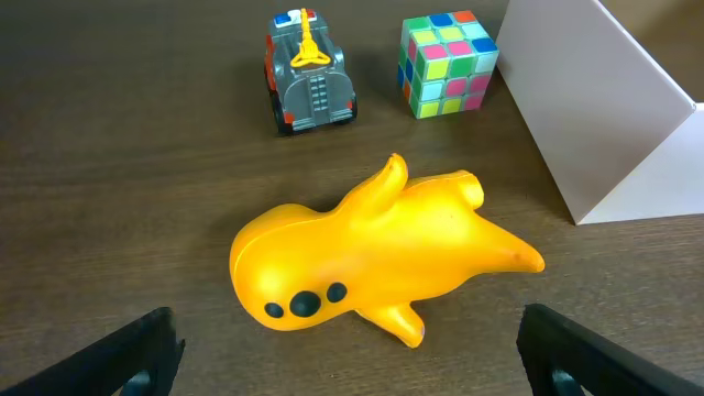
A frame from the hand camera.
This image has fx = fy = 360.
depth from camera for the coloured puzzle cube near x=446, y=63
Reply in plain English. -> Looking through the camera, the coloured puzzle cube near x=446, y=63 is about 25.1 centimeters away.
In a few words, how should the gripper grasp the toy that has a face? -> Gently, around its middle.
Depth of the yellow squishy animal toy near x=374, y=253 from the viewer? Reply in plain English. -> Relative to the camera, the yellow squishy animal toy near x=374, y=253 sits at a depth of 16.4 centimeters.
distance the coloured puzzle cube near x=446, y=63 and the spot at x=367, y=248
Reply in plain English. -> The distance of the coloured puzzle cube near x=446, y=63 from the spot at x=367, y=248 is about 15.8 centimeters.
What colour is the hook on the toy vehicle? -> The hook on the toy vehicle is yellow.
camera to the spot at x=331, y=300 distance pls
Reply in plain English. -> The picture puts the spot at x=331, y=300 at a depth of 16.5 centimeters.
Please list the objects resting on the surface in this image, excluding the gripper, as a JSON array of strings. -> ["toy vehicle", "puzzle cube", "soft toy figure", "box"]
